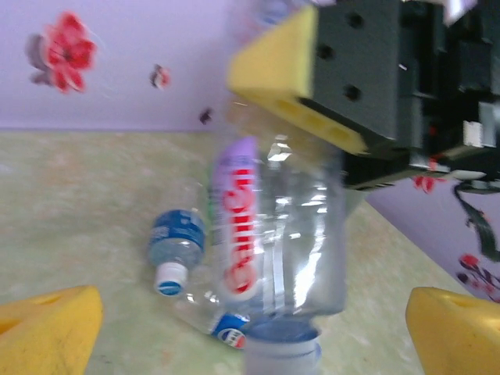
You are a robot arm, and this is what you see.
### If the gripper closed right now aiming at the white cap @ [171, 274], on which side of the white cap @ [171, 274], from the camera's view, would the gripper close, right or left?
right

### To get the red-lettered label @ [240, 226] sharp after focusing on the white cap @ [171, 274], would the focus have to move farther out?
no

